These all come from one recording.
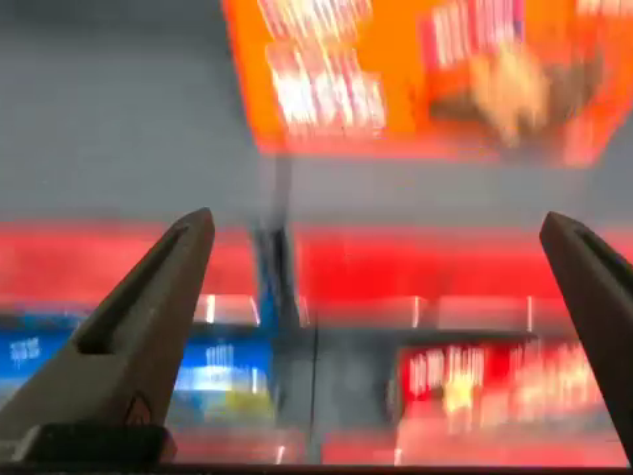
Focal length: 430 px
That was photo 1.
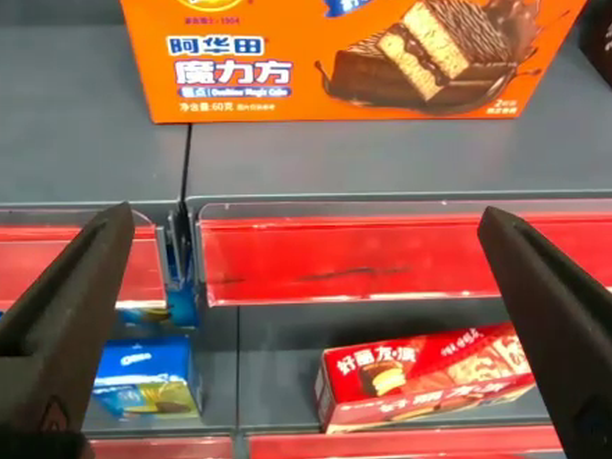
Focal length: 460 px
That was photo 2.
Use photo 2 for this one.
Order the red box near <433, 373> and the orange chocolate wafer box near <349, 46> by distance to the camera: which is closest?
orange chocolate wafer box

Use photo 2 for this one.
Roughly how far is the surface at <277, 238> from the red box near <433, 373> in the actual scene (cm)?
33.6

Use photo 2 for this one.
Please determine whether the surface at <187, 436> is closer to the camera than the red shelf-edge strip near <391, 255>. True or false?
false

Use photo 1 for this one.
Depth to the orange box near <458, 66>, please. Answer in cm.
18.1

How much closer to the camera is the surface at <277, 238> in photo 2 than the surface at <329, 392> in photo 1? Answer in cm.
35.7

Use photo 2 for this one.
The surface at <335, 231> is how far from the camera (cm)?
18.9

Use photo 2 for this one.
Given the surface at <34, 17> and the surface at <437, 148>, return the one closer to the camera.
surface at <437, 148>

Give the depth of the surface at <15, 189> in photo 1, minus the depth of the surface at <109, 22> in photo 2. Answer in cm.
-4.4

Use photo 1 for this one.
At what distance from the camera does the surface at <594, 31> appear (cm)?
16.4

